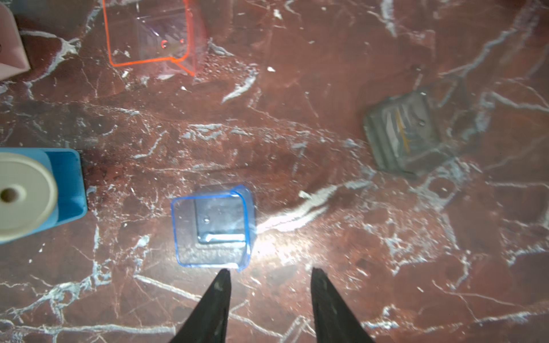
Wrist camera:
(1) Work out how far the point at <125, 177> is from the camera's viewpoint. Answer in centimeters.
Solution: 17.3
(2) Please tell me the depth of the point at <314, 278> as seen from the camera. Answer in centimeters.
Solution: 9.1
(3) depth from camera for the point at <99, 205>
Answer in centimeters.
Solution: 17.6
